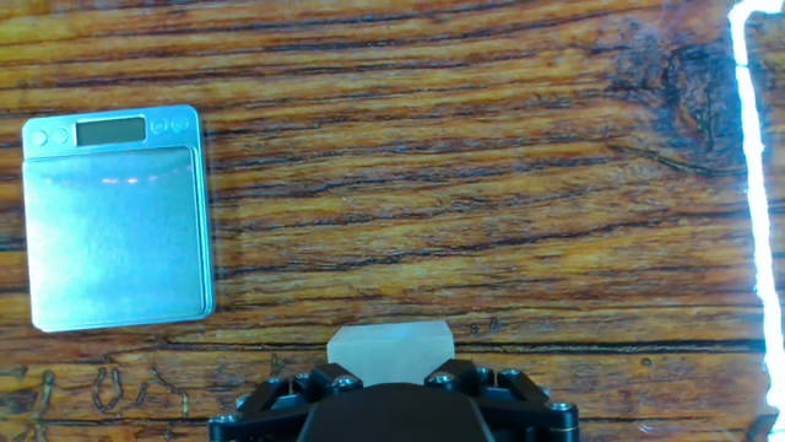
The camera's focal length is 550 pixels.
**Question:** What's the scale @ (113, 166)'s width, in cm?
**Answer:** approx. 10.6 centimeters

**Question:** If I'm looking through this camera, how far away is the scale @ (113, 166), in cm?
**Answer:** approx. 32.8 centimeters

